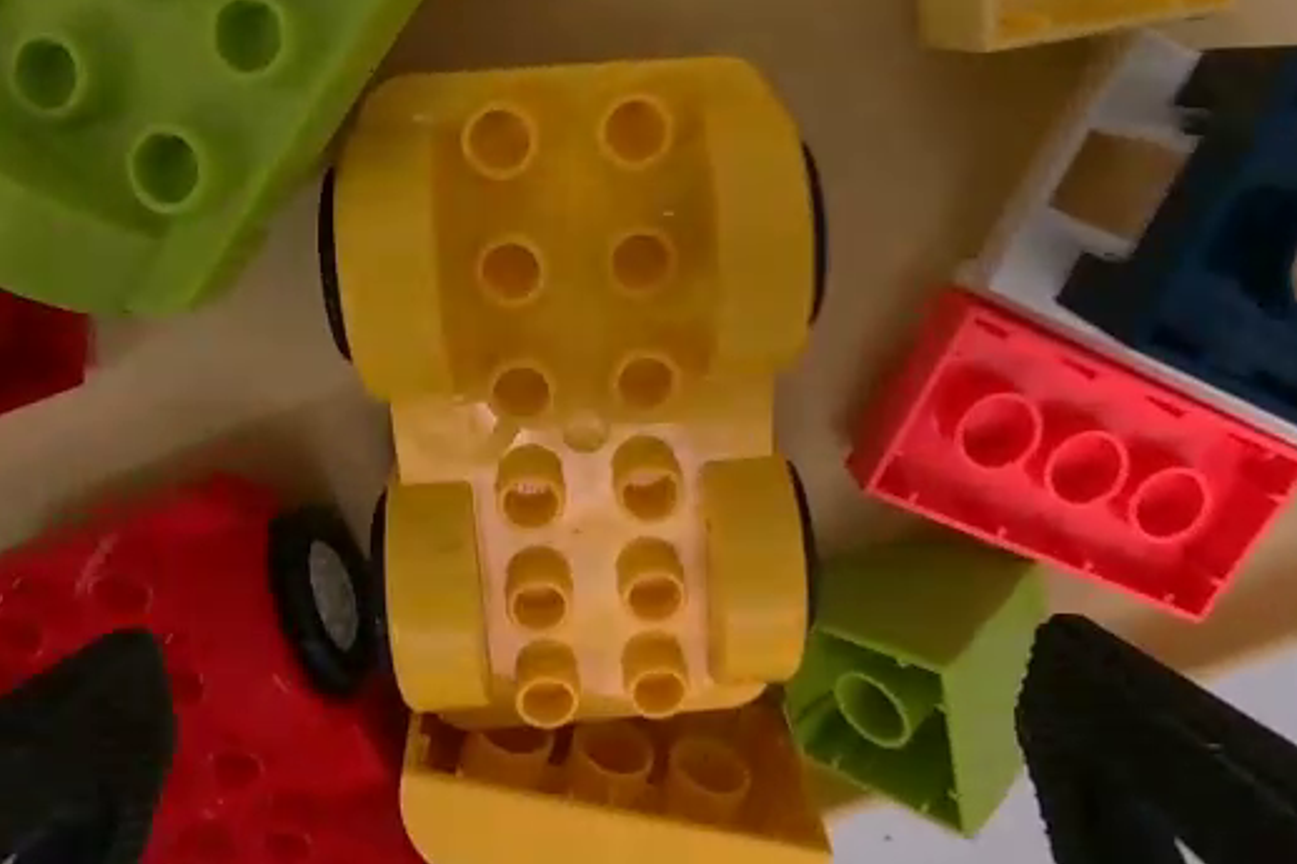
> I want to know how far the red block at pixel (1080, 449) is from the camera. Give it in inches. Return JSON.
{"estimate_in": 6.0}
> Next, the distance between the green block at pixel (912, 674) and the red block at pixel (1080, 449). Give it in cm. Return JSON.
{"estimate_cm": 4.4}
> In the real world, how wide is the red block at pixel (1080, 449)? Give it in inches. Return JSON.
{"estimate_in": 1.3}
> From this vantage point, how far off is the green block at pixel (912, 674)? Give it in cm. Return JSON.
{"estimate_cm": 14.8}
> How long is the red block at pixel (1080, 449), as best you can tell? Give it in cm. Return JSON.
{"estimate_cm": 6.2}
